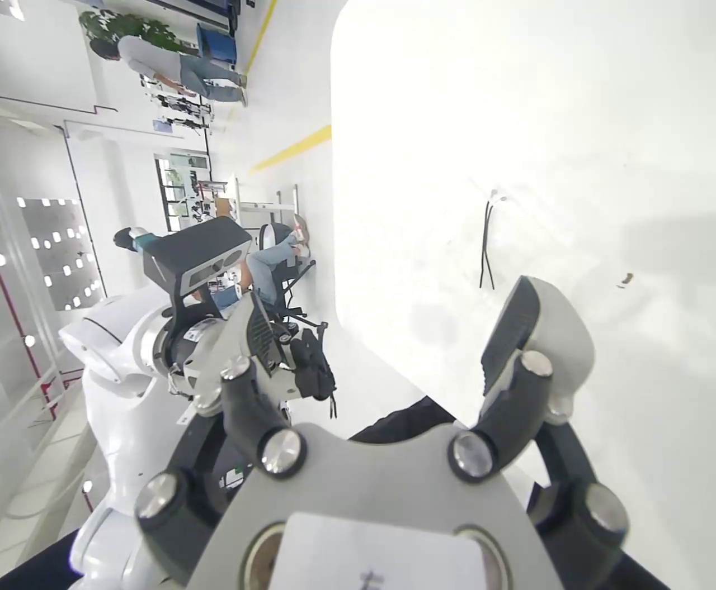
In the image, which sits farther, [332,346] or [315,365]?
[332,346]

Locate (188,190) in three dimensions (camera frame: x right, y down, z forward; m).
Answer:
(-3.807, -1.690, 4.946)

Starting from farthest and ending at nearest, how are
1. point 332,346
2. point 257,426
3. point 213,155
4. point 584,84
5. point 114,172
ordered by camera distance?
point 213,155
point 114,172
point 332,346
point 584,84
point 257,426

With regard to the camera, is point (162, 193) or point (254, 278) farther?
point (162, 193)

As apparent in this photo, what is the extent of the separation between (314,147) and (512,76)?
2.269m

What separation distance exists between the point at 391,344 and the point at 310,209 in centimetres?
220.9

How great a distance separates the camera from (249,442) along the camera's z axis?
0.198 ft

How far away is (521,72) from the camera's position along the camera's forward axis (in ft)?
0.688

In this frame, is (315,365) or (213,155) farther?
(213,155)

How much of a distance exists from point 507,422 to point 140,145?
6791 mm

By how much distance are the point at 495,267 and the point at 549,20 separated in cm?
19.6

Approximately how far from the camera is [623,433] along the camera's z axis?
18.1 cm

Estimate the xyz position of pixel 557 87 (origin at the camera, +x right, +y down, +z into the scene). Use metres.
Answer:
(0.136, -0.144, 0.190)

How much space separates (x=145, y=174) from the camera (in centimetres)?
470.0

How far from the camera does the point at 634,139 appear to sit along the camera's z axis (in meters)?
0.161

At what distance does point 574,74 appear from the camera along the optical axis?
0.181m

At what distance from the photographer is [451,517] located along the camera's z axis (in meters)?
0.049

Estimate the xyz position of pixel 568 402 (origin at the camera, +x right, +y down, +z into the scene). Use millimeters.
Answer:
(55, 37, 73)

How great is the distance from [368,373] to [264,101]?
349.7 centimetres

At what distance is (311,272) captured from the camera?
8.213 ft

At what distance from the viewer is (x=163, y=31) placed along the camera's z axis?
3.479 meters

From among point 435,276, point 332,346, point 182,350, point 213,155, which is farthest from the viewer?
point 213,155

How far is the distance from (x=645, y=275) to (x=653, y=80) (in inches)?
4.74
